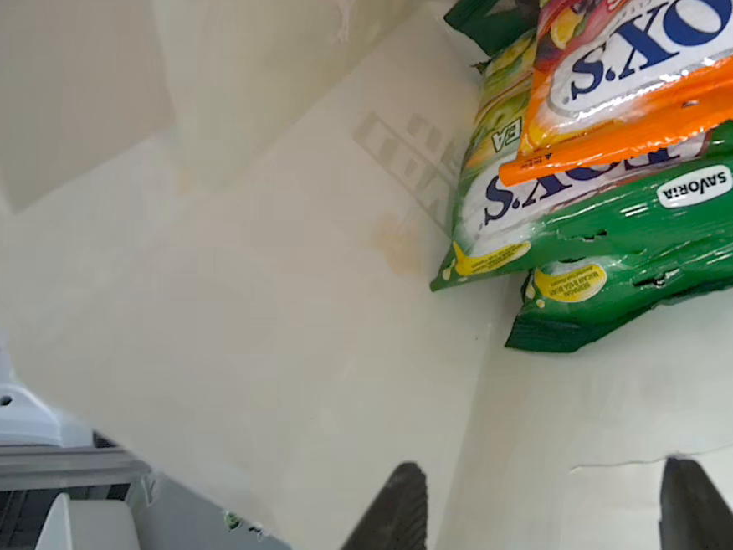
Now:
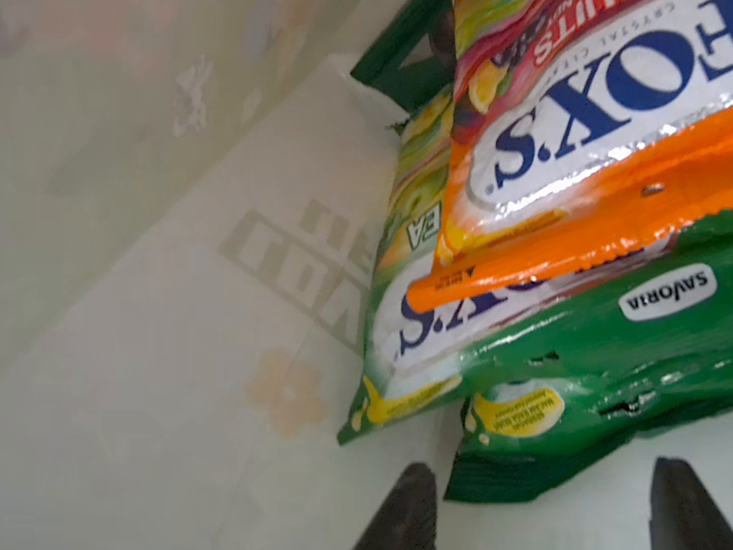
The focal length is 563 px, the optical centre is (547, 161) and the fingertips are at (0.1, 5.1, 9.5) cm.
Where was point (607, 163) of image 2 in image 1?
[658, 85]
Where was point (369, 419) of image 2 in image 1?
[456, 272]
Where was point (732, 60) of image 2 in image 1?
out of view
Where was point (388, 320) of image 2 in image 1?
[475, 201]
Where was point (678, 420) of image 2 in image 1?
[694, 293]
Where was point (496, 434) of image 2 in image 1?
[550, 299]
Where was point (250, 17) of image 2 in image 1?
out of view
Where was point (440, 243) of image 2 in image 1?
[522, 142]
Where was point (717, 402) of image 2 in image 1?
[726, 281]
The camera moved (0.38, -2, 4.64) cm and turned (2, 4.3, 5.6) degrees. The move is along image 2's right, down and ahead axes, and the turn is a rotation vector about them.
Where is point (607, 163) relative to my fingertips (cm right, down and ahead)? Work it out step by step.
Same point in image 1: (658, 85)
Lens distortion: small, but non-square pixels can throw off triangulation
Depth by eye ≈ 13.4 cm
Right of the camera = (x - centre x) * depth / focal length = (607 - 547) * 13.4 / 563 = 1.4 cm
Down from the camera = (y - centre y) * depth / focal length = (163 - 161) * 13.4 / 563 = 0.0 cm
From the fingertips = (right, down, depth) - fingertips = (1.4, 0.0, 13.4) - (0.1, 5.1, 9.5) = (1.3, -5.1, 3.9) cm
Is that point where the fingertips would close? no
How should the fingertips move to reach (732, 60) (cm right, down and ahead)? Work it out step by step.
Same point in image 1: out of view, so can't triangulate
Depth by eye ≈ 12.5 cm
Right of the camera = (x - centre x) * depth / focal length = (732 - 547) * 12.5 / 563 = 4.1 cm
Down from the camera = (y - centre y) * depth / focal length = (60 - 161) * 12.5 / 563 = -2.2 cm
From the fingertips = (right, down, depth) - fingertips = (4.1, -2.2, 12.5) - (0.1, 5.1, 9.5) = (4.0, -7.3, 3.0) cm
Is that point where the fingertips would close? no
